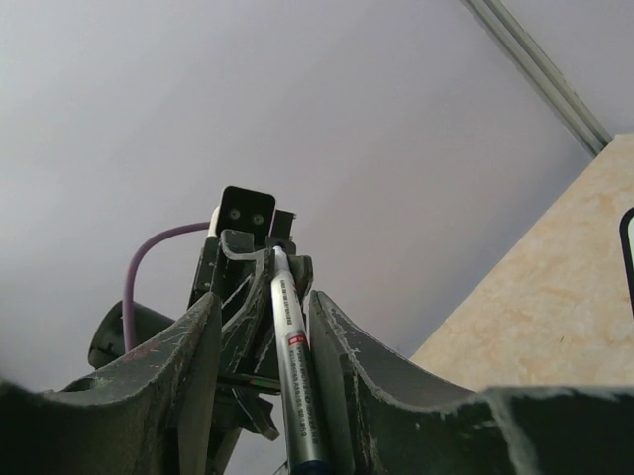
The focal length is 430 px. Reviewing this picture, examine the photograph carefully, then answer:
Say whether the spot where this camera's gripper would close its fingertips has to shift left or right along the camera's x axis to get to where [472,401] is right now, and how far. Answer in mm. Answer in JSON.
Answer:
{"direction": "right", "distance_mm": 31}

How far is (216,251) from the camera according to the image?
274mm

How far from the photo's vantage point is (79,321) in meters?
0.66

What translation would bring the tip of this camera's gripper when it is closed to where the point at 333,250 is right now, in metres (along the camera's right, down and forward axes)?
(0.044, 0.001, 0.589)

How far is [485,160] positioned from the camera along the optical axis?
2.565 feet

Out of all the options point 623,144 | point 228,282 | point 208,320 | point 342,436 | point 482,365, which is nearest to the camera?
point 342,436

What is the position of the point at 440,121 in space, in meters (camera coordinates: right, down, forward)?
(0.210, -0.200, 0.758)

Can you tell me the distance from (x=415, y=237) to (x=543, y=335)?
26.5 cm

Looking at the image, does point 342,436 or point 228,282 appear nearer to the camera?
point 342,436

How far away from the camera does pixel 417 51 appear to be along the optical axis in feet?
2.42

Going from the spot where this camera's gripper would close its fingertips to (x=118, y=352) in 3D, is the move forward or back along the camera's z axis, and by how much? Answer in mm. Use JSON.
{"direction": "forward", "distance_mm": 148}

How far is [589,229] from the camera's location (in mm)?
647

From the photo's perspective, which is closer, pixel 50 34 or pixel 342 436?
pixel 342 436

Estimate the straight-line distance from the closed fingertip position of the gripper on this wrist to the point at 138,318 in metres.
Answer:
0.20

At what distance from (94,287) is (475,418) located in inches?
28.52

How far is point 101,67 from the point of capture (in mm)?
631

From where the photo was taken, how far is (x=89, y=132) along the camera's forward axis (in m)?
0.64

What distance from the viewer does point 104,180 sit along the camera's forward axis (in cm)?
64.6

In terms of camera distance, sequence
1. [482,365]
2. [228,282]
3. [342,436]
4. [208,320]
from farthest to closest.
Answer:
[482,365] → [228,282] → [208,320] → [342,436]

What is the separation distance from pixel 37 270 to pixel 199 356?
2.251 ft

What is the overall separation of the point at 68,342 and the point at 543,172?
0.87m

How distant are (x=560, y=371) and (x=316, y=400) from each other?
0.49m

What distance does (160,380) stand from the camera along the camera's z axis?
72 millimetres

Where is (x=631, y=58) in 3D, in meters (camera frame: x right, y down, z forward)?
(0.452, -0.258, 0.657)

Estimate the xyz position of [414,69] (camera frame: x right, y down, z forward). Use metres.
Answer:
(0.163, -0.283, 0.740)

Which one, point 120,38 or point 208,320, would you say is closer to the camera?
point 208,320

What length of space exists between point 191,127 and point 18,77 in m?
0.27
